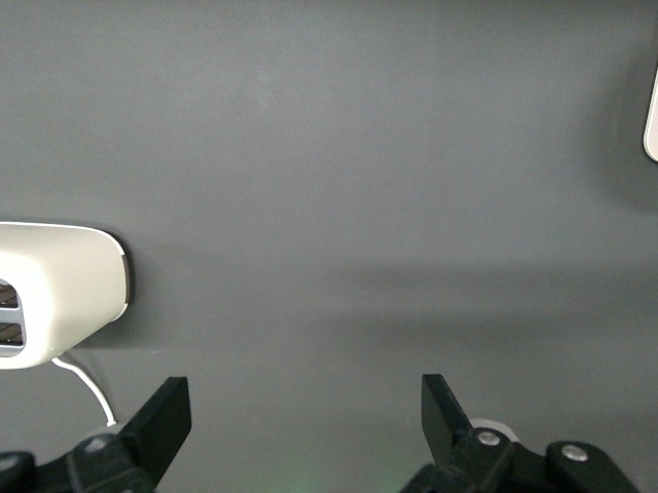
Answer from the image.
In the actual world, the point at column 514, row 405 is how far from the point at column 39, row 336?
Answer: approximately 61.8 cm
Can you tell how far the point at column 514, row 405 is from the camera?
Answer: approximately 58.8 cm
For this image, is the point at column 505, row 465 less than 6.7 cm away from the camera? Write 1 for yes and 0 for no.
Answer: 0
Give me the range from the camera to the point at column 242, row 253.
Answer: approximately 54.8 cm
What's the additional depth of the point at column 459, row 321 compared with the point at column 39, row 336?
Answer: approximately 15.3 cm
